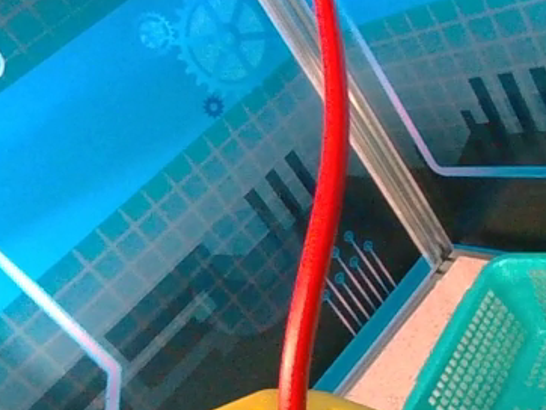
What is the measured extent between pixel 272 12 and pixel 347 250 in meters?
0.38

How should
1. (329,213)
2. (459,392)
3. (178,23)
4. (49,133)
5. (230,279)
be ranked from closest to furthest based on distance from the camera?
(329,213) → (459,392) → (49,133) → (178,23) → (230,279)

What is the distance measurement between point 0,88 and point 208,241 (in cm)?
31.9

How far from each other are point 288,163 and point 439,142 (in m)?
0.22

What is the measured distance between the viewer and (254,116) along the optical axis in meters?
0.84

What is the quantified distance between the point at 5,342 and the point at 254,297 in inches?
12.90

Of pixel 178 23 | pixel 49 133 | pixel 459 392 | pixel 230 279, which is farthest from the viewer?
pixel 230 279

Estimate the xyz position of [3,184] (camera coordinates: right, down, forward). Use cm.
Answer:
(-30.8, -2.3, 68.1)

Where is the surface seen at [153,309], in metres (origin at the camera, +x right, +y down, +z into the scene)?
(-0.156, 0.137, 0.777)

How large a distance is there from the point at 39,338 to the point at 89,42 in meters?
0.36

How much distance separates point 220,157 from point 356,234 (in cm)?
26.4

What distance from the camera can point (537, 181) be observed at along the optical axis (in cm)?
75.3

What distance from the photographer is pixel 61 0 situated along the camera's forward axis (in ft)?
2.29

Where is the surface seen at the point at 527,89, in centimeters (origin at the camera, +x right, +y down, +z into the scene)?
(29.1, -13.2, 66.5)

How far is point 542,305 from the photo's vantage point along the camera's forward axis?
70.6 cm

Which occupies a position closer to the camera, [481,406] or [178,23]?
[481,406]

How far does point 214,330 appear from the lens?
82.2 centimetres

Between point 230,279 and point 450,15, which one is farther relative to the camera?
point 230,279

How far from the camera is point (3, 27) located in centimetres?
67.1

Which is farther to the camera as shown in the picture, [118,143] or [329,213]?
[118,143]

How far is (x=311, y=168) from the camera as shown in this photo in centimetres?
88.7

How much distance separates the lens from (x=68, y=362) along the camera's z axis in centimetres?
72.7

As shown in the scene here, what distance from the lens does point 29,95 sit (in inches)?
27.11
